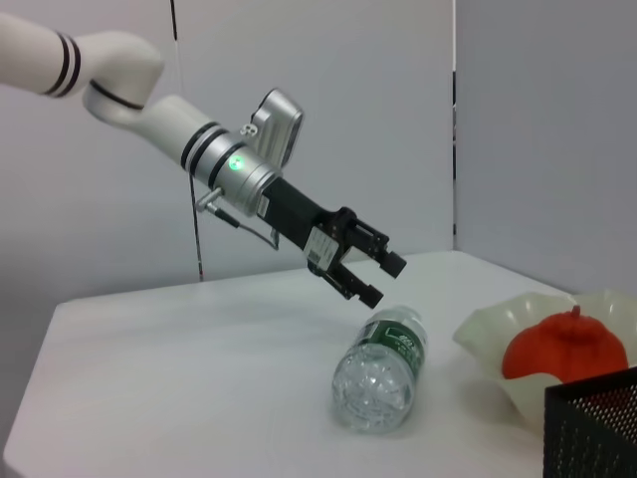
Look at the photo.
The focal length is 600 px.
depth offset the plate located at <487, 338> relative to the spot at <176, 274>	-39.1cm
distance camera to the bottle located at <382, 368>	43.0cm
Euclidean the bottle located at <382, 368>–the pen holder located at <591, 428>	20.1cm
